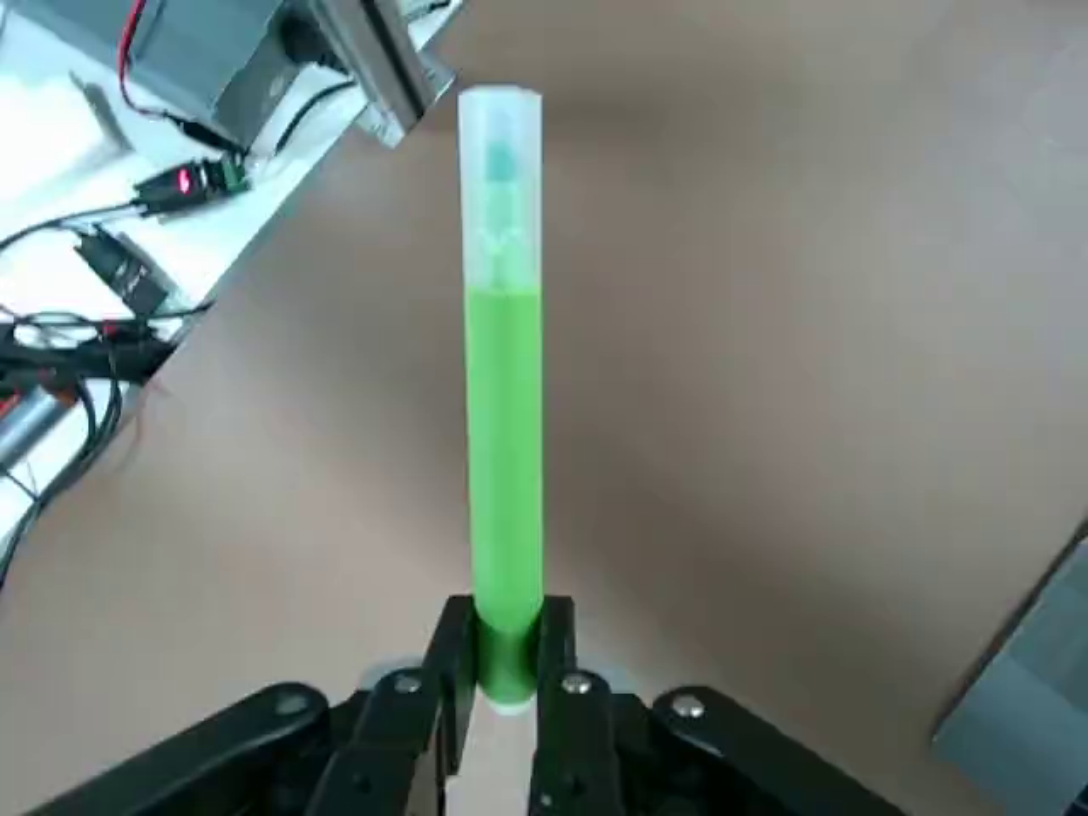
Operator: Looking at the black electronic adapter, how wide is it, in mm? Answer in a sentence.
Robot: It measures about 33 millimetres.
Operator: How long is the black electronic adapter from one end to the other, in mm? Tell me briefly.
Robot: 89 millimetres or so.
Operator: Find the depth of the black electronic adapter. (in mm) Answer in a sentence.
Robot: The camera is 516 millimetres from the black electronic adapter.
